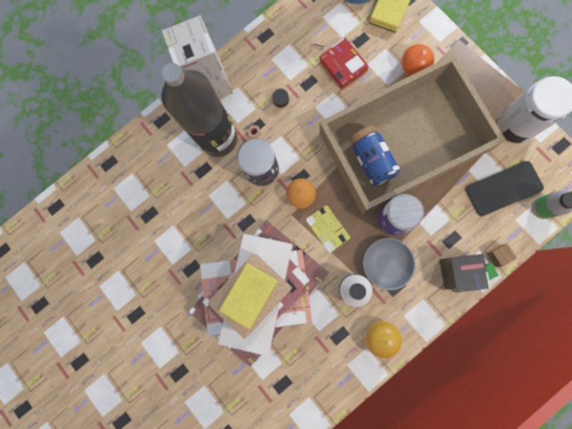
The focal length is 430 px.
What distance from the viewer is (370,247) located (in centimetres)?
86.9

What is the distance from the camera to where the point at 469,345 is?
44.72 inches

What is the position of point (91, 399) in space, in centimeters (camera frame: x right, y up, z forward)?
(-40.2, -38.3, 89.2)

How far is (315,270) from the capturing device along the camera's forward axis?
0.873m

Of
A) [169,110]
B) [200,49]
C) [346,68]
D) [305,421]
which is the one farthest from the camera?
[346,68]

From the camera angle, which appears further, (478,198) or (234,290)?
(478,198)

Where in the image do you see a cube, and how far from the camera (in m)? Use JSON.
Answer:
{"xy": [501, 255], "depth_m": 0.843}

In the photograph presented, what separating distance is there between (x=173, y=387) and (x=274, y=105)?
633 millimetres

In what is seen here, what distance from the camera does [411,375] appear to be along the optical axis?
125.4 centimetres

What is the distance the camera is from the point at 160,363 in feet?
2.929

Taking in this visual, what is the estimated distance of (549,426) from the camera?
157.3 cm

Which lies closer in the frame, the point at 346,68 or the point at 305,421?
the point at 305,421

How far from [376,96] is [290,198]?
267mm

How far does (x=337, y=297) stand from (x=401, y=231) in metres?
0.192

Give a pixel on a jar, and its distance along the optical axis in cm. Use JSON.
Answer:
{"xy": [536, 110], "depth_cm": 76.5}

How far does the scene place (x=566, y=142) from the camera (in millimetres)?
898

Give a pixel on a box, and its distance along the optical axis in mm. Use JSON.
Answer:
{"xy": [197, 53], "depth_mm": 787}

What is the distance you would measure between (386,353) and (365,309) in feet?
0.329

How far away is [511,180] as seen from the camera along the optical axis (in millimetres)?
887

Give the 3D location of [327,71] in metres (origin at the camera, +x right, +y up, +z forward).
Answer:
(0.092, 0.315, 0.954)
